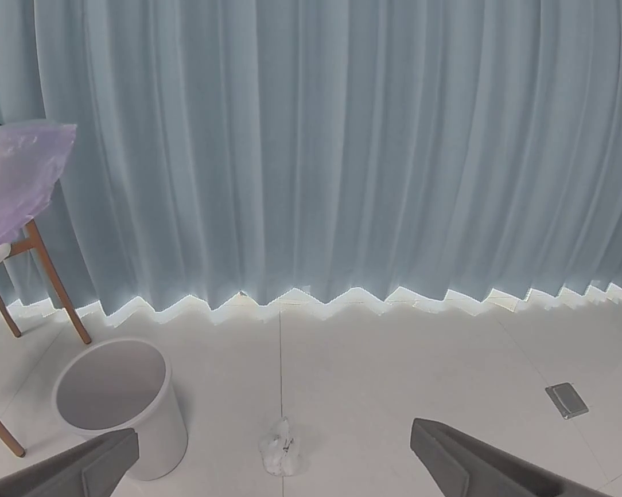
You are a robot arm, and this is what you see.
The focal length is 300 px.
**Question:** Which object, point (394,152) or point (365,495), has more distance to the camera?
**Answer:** Point (394,152)

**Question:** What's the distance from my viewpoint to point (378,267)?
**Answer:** 95.7 centimeters

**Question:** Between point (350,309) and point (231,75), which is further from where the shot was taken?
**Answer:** Point (350,309)

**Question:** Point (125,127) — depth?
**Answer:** 67.9 centimeters

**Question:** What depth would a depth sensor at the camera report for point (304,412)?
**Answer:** 62.7 centimeters

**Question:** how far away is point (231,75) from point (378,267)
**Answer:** 70.1 centimeters

